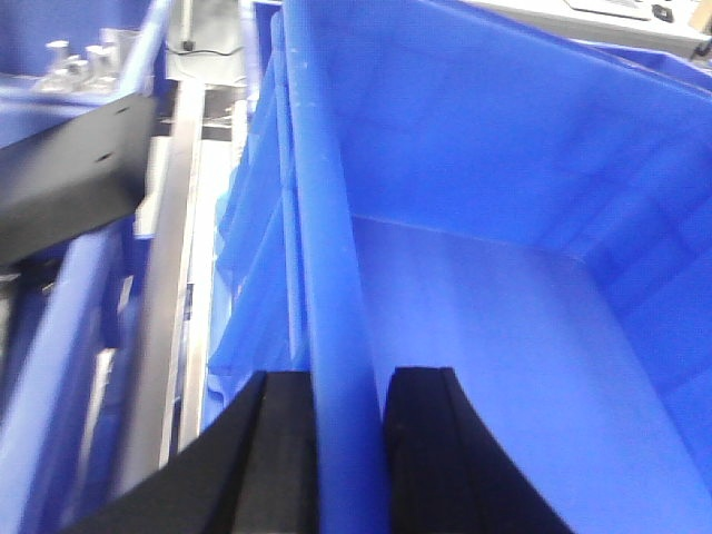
1. How far away does the bin at (478, 146) sit from the point where this was shot?
A. 13.6 inches
B. 8.4 inches
C. 5.2 inches
A
2. which one is more distant the spot at (661, 122) or the spot at (349, 467)
A. the spot at (349, 467)
B. the spot at (661, 122)
B
3. What's the distance from my viewpoint to the spot at (693, 167)?
A. 9.9 inches
B. 15.4 inches
C. 23.8 inches
D. 6.4 inches
B
